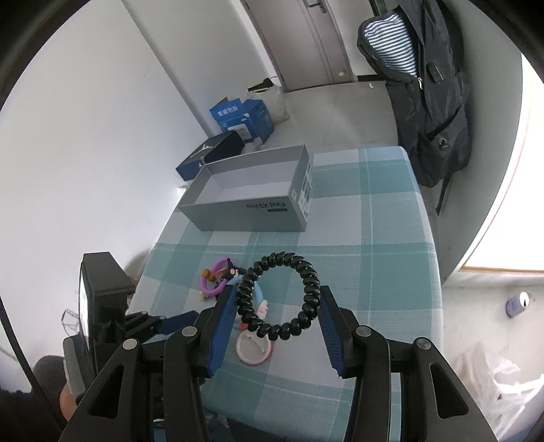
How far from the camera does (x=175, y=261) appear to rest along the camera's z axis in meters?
0.312

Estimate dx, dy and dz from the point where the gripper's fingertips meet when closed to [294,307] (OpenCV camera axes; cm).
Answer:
(1.6, 3.6, 7.5)

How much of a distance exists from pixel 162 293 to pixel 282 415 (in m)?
0.246

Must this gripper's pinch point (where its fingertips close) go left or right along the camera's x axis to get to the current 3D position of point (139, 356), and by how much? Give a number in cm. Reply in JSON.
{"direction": "left", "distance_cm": 5.4}

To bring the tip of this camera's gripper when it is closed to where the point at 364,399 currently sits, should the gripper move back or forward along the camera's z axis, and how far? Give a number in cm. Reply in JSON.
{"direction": "back", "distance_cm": 8.6}

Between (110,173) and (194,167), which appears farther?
(194,167)

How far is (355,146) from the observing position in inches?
39.83

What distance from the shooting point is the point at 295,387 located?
0.508ft

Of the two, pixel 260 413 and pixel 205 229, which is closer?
pixel 260 413

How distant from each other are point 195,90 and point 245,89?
2.050ft

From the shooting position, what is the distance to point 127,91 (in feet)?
2.246

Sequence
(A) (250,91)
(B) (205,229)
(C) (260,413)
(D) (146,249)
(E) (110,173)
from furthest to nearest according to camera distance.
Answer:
(A) (250,91), (D) (146,249), (E) (110,173), (B) (205,229), (C) (260,413)

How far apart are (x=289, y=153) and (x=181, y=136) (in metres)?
1.115

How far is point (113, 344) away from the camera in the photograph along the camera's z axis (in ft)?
0.292

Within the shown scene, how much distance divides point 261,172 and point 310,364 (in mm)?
270

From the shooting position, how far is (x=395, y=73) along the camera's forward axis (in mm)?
236

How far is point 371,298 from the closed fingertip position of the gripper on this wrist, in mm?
103

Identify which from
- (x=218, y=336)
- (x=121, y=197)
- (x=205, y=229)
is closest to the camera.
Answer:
(x=218, y=336)

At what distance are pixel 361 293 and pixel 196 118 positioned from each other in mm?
1437

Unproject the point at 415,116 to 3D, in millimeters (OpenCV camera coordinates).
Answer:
(274, -237, 299)

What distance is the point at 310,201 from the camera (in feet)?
0.904

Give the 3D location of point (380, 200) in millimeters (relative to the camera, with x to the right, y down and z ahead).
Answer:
(129, -44, 236)

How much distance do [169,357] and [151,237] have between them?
1.123 meters

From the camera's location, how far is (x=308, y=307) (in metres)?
0.107

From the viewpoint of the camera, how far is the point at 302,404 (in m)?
0.142

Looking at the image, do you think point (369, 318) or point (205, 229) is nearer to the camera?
point (369, 318)

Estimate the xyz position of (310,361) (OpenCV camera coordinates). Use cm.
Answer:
(3.0, 11.5, 16.6)
